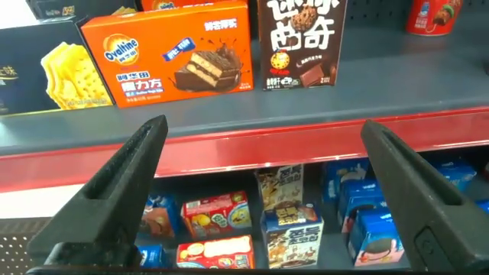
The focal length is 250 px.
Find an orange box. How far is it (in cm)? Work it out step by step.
Pixel: (172, 53)
Opposite edges: (98, 64), (249, 44)
Apparent size = √((249 - 98)² + (64 - 44)²) = 152 px
Actual size ≈ 17.3 cm
Depth = focal length × actual size / apparent size = 250 × 17.3 / 152 = 28.5 cm
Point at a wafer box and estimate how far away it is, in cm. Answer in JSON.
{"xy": [50, 77], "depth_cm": 30.0}
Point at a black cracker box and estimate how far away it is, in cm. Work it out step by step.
Pixel: (301, 23)
Opposite edges: (260, 45), (340, 45)
Apparent size = 340 - 260 = 80 px
Actual size ≈ 9.1 cm
Depth = focal length × actual size / apparent size = 250 × 9.1 / 80 = 28.4 cm
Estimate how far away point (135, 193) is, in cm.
9.2
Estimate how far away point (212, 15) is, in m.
0.258
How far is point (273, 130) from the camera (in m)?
0.257
